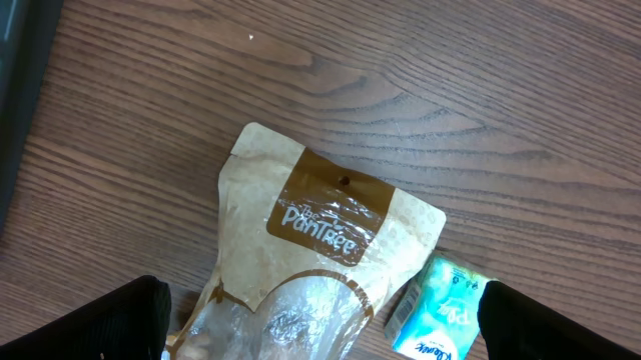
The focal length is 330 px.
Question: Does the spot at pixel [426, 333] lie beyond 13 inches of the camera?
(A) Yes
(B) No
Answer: (B) No

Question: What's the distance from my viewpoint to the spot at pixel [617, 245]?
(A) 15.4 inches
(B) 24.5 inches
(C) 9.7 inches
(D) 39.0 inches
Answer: (C) 9.7 inches

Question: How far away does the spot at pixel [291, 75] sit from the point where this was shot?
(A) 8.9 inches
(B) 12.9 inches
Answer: (A) 8.9 inches

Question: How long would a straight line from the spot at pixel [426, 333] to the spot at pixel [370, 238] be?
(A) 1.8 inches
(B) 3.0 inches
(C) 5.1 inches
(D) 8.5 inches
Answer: (B) 3.0 inches

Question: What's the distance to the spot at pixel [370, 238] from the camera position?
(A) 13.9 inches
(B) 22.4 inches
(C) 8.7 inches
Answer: (C) 8.7 inches

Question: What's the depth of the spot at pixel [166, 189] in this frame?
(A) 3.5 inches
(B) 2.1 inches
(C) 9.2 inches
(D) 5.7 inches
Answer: (C) 9.2 inches

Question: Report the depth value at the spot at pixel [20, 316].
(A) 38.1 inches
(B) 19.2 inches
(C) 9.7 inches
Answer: (C) 9.7 inches

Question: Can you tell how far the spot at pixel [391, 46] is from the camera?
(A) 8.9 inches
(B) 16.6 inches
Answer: (A) 8.9 inches

